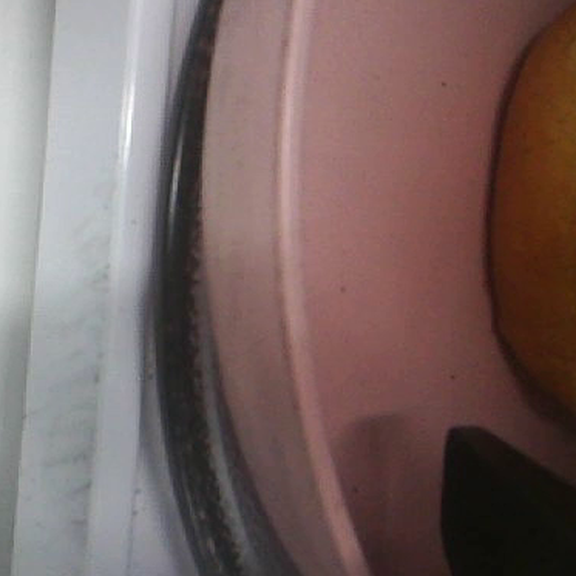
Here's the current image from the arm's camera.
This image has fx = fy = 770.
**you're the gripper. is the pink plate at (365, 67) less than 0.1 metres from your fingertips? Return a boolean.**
True

